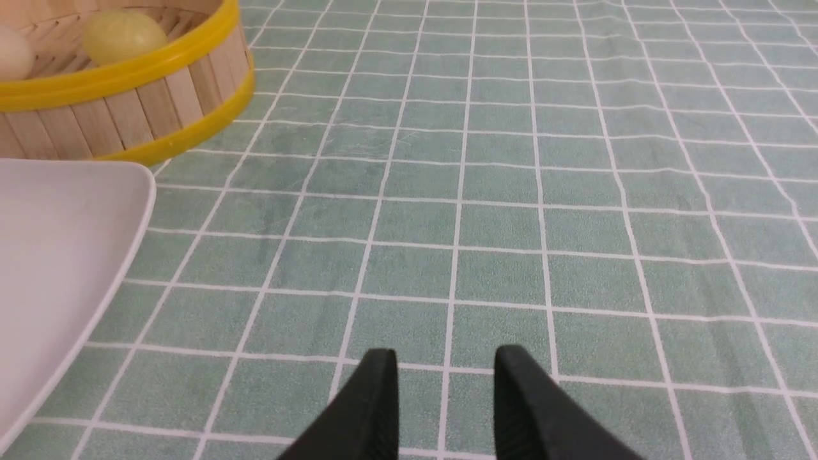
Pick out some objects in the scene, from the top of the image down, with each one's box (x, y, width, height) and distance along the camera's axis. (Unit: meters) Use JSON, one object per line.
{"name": "round wooden basket", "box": [0, 0, 254, 165], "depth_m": 0.365}
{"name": "yellow potato", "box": [82, 10, 86, 56], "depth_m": 0.391}
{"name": "white tray", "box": [0, 159, 156, 298], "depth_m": 0.323}

